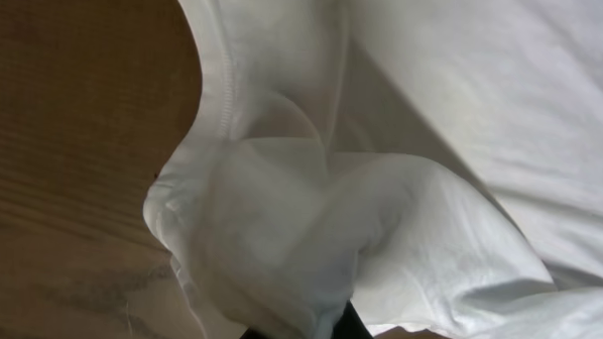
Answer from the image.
The real-world distance between point [17, 127] and point [471, 53] is approximately 31 cm.
Point [433, 8] is at a depth of 23 cm.
The depth of point [186, 309] is 22 cm.
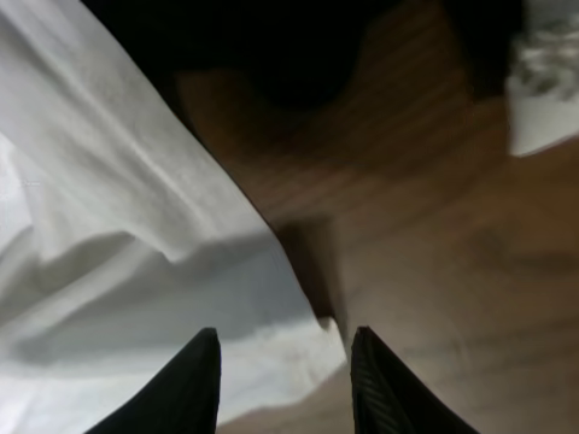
The real-world distance between the black garment located at [279, 42] and point [356, 355] is approximately 11 cm.
Point [356, 355] is at a depth of 9 cm.
The depth of the black garment located at [279, 42] is 14 cm.
